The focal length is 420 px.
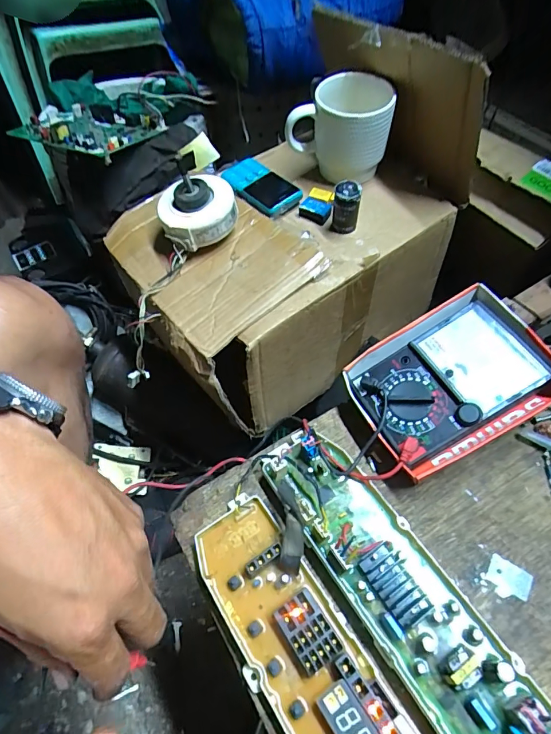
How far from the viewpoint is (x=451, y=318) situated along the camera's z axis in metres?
0.404

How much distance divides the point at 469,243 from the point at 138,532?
1.743 feet

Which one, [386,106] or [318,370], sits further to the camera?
[318,370]

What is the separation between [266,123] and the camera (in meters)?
0.750

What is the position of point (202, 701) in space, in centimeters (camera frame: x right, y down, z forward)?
(-9.7, 44.6, 55.9)

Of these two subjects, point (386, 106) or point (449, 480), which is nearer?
point (449, 480)

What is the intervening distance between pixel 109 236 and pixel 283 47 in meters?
0.354

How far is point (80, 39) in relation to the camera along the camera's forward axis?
0.792 metres

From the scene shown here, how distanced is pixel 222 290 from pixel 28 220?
884mm

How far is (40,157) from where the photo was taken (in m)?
0.902

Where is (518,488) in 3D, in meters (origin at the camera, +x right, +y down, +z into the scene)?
(0.221, 0.110, 0.382)

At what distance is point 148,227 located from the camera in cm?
53.6

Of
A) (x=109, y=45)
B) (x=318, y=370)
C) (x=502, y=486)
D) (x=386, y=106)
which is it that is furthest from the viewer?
(x=109, y=45)

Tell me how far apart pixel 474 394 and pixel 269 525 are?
21.3 centimetres

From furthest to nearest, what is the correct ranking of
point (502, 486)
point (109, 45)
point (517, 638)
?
point (109, 45) → point (502, 486) → point (517, 638)

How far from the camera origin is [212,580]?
1.100 feet

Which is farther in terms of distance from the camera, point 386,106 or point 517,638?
point 386,106

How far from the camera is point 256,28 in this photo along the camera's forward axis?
548mm

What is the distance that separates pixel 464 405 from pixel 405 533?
121mm

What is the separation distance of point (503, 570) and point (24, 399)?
1.223 ft

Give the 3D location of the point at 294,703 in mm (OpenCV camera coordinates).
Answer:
(13, 232, 289)

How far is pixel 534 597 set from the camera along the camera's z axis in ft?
1.091

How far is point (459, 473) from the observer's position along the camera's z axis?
0.392 m
